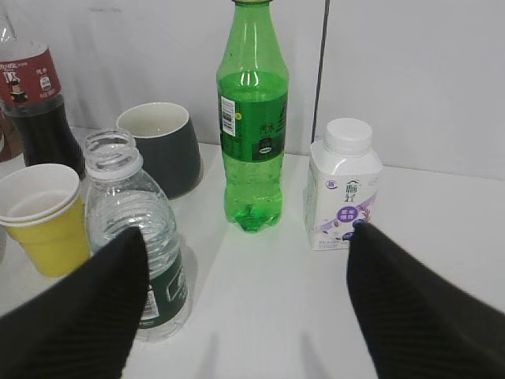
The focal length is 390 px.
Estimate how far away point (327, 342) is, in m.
0.283
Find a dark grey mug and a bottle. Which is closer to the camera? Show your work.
Dark grey mug: pixel (160, 126), depth ≈ 45.3 cm
Bottle: pixel (253, 76), depth ≈ 30.2 cm
Comparison: 30.2 < 45.3
Closer: bottle
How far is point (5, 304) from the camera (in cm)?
32.4
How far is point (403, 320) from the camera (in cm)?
8.4
